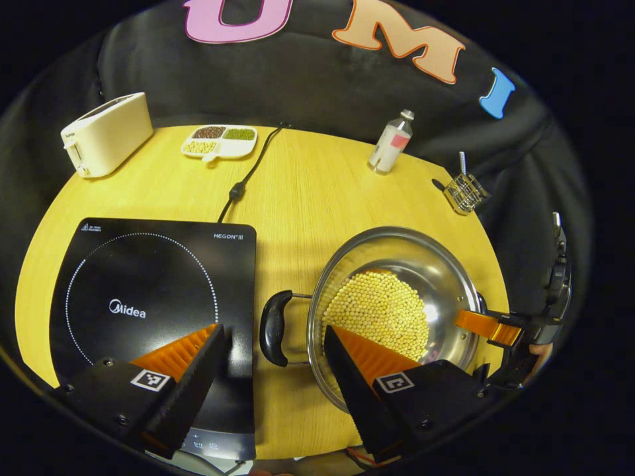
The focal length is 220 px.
Tell me how far into the scene the round table at (316,192) sits, measured from the camera. Report lengths in centimetres. Round it. Leave out the unit.
38
I'm wondering how far the steel pot at (438,264) is from the black induction cooktop at (144,291). Report lengths in centimetres. Round it. Leave out the unit.
37
In this picture, how far from the camera is the small bottle at (390,142) (centimetres)? Round it. Leave out the unit.
40
does the steel pot at (438,264) sit further than 14 centimeters away from the lens
Reply YES or NO.
YES.
I'd like to know the distance between the surface at (247,204) and the small bottle at (390,142). Report lengths in centimetres. Round it. Leave out the unit.
34
What depth does the camera see the surface at (368,108) at (centimetres)? Round it. Leave out the unit.
46
Please tell me the depth of the black induction cooktop at (144,291) as seen from the camera. Report lengths in centimetres. Round it. Leave out the unit.
15
what is distance of the surface at (371,188) to the camera
Report lengths in centimetres. Round it. Leave out the unit.
43
